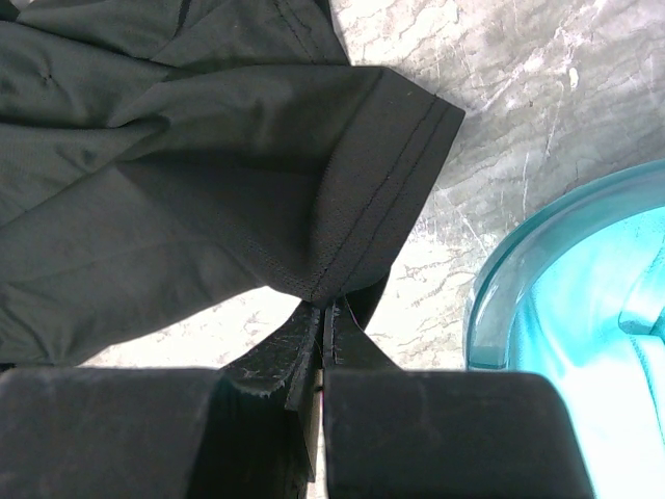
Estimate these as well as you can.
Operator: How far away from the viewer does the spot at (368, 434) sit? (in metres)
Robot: 0.031 metres
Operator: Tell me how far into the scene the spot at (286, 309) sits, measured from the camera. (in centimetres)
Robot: 29.5 centimetres
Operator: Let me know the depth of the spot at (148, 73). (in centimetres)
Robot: 23.6 centimetres
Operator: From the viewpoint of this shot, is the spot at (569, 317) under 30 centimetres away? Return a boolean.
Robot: true
